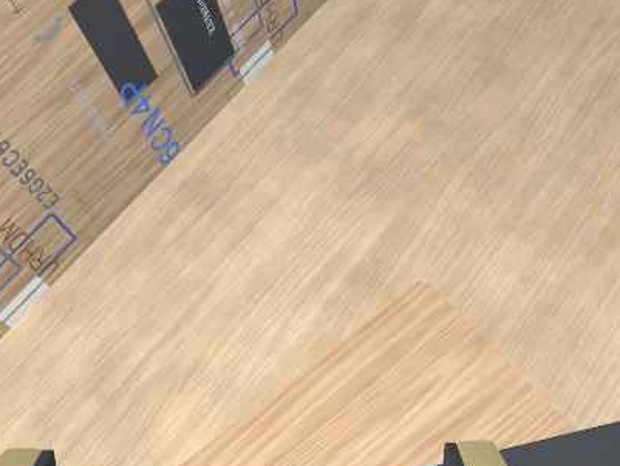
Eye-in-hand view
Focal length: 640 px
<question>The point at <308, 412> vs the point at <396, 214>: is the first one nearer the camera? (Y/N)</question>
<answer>Y</answer>
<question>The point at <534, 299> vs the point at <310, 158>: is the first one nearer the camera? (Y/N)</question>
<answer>Y</answer>
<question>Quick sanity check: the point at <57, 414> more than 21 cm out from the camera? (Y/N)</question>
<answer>Y</answer>
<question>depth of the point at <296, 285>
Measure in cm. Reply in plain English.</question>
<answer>I'd say 52 cm.</answer>
